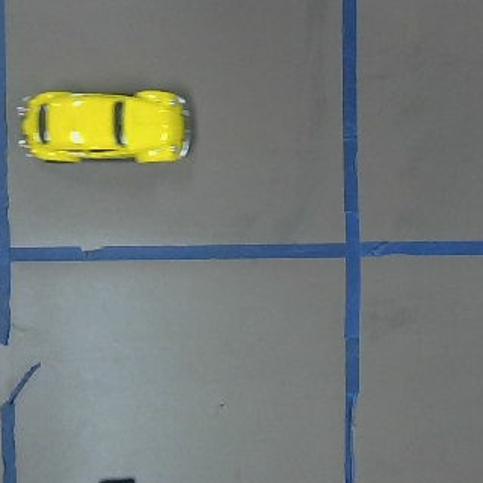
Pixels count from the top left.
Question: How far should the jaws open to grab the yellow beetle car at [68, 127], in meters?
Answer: roughly 0.043 meters

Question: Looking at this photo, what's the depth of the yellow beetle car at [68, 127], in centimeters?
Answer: roughly 46.7 centimeters

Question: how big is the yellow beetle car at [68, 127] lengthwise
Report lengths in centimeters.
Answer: roughly 11.2 centimeters

